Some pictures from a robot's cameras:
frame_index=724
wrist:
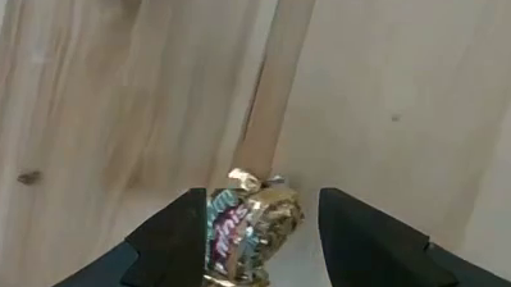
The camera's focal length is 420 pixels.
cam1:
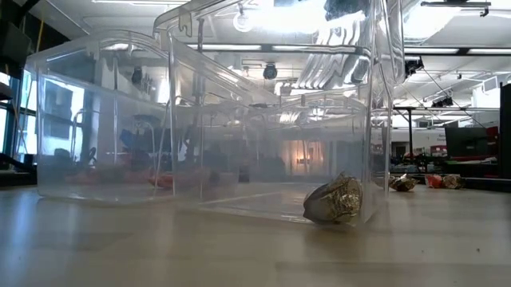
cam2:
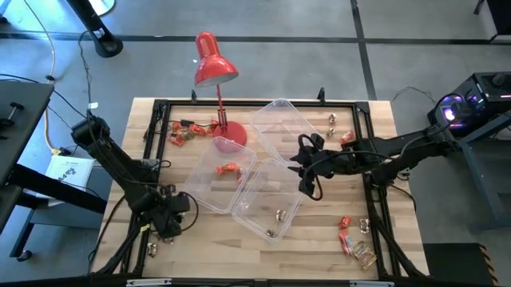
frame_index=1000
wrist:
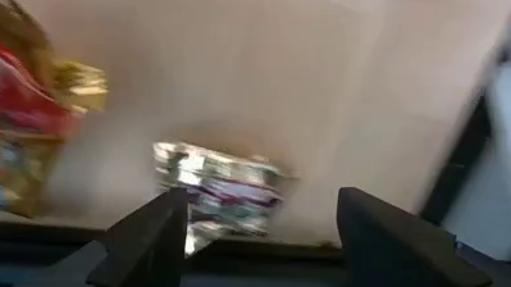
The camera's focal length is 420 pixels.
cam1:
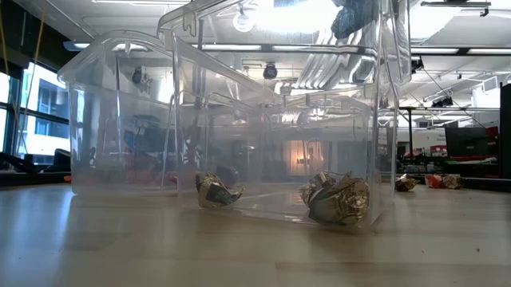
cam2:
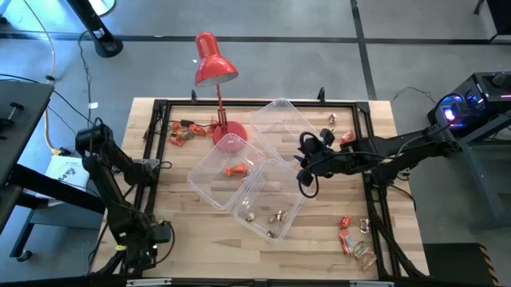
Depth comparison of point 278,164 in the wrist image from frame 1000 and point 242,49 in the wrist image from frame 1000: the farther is point 278,164 in the wrist image from frame 1000.
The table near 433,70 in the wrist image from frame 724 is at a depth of 14.3 centimeters.
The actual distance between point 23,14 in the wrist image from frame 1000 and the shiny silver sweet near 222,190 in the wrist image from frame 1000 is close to 8.3 centimeters.
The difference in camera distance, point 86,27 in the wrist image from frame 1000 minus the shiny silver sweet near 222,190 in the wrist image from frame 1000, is -3.7 centimeters.
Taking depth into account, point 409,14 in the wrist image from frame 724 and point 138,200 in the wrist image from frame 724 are 11.1 centimeters apart.
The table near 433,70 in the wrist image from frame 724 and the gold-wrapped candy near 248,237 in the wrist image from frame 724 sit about 8.4 centimeters from each other.
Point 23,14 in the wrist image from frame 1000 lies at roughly 9.9 centimeters from the camera.
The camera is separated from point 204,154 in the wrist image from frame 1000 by 14.0 centimeters.
